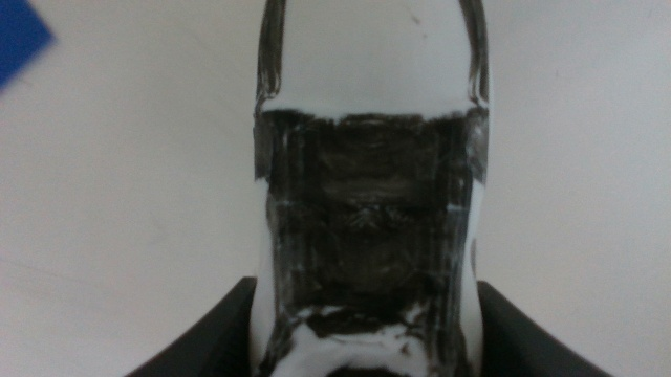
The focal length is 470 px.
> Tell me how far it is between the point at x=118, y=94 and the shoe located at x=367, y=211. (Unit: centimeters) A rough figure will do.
roughly 13 cm
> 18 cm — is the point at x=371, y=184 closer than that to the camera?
yep
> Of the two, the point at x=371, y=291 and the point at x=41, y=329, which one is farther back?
the point at x=41, y=329
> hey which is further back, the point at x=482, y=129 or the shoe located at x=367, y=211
the point at x=482, y=129
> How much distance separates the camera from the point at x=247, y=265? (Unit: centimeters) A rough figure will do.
roughly 19 cm
